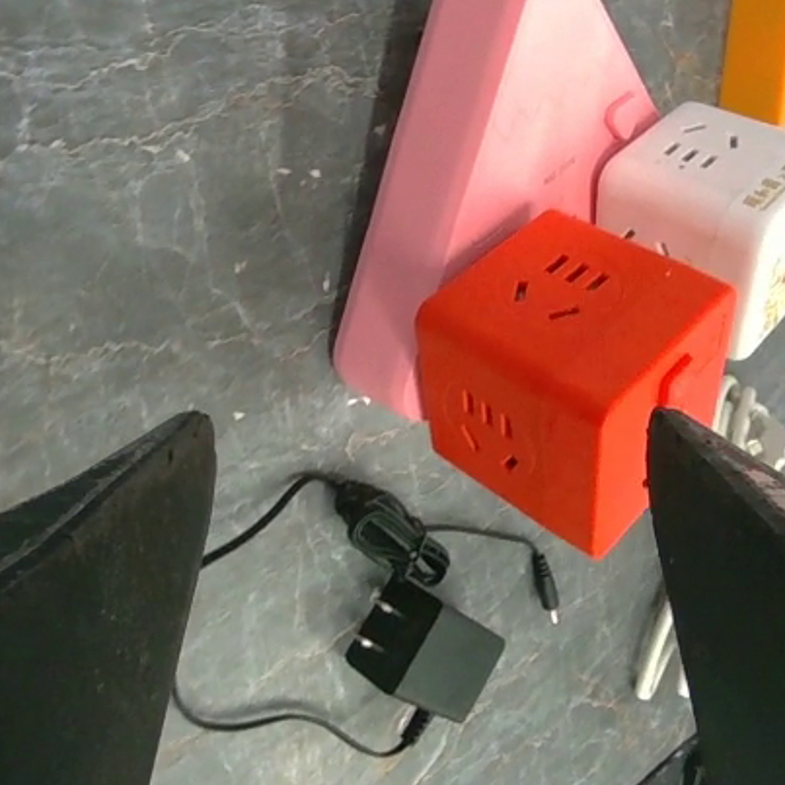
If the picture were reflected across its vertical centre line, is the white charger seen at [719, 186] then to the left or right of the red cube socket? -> Left.
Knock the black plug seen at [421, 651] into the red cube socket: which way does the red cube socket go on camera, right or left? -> Right.
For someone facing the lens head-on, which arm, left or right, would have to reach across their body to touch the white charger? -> Right.
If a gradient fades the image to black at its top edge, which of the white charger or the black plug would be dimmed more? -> The white charger.
